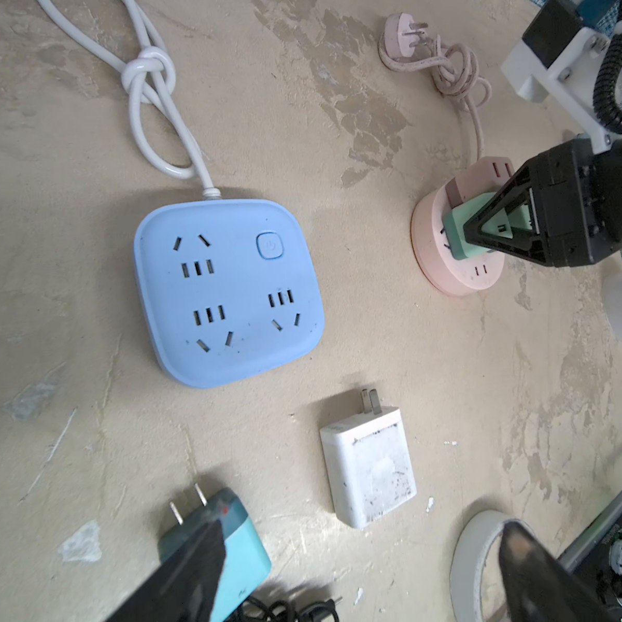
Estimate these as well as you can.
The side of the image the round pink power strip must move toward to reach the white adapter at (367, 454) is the left.
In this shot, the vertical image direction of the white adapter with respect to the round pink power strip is down.
